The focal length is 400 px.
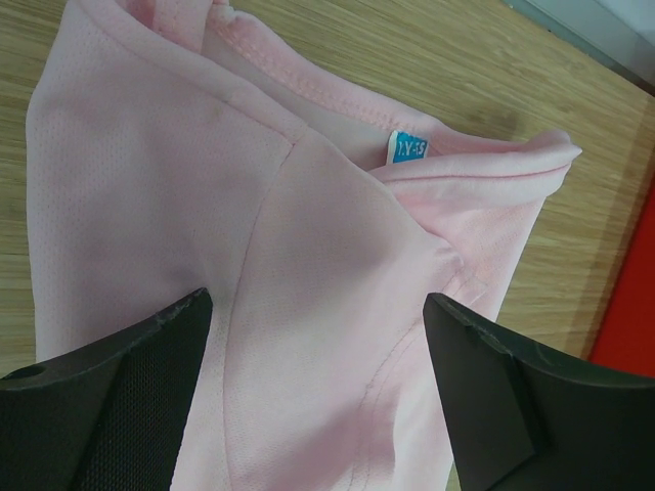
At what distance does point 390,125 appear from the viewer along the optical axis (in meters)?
0.16

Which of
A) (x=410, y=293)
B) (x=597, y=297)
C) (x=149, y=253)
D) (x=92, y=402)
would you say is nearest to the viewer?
(x=92, y=402)

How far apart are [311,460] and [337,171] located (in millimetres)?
131

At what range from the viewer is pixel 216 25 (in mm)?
127

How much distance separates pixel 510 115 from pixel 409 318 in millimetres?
117

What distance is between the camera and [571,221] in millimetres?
259

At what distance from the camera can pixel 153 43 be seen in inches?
4.49

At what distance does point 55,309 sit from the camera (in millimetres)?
120

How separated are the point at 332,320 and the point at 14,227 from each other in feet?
0.37

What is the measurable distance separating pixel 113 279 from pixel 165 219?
0.97 inches

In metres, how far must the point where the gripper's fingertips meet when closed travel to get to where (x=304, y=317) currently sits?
0.01

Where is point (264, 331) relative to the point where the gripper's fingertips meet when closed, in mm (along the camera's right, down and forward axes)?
(-21, 14, 4)

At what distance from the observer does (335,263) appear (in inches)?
6.22

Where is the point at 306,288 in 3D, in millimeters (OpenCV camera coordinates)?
(-9, 16, 156)

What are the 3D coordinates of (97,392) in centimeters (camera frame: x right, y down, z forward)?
(-4.2, 2.6, 7.2)

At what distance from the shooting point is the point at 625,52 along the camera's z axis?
24.7 centimetres

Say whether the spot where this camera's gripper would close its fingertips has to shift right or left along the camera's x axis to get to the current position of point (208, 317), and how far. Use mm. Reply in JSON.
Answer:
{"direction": "left", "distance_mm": 39}

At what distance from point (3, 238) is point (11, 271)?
10 mm

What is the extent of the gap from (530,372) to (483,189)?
0.349 feet

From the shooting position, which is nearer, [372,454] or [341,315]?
[341,315]

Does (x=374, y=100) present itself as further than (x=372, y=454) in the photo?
No

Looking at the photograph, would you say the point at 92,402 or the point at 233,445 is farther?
the point at 233,445

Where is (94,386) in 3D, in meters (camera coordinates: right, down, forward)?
(-0.042, 0.025, 0.071)

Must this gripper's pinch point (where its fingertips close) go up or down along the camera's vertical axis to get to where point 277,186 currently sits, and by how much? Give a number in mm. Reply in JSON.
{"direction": "up", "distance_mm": 40}

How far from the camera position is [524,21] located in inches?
7.59

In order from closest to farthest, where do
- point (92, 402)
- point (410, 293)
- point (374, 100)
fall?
point (92, 402) < point (374, 100) < point (410, 293)

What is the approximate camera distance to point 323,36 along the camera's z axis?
147mm
